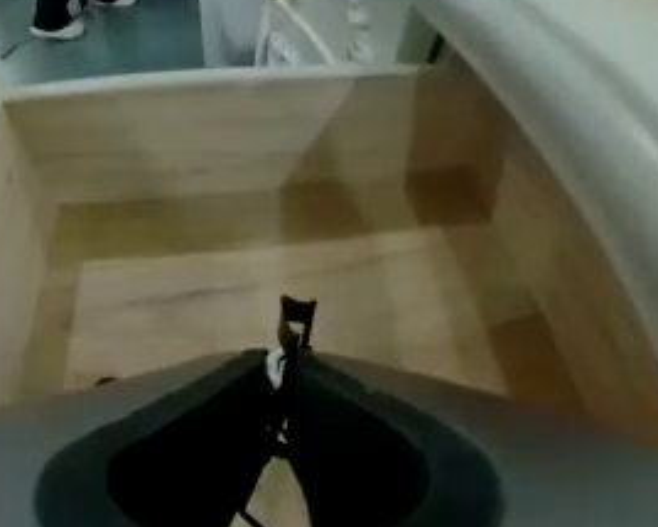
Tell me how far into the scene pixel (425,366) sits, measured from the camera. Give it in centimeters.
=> 17.5 cm
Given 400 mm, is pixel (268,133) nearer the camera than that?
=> yes
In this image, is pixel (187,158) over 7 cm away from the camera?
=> yes
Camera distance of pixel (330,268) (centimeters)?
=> 19.2 cm
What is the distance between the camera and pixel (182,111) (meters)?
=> 0.145 m
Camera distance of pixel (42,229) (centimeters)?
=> 16.2 cm
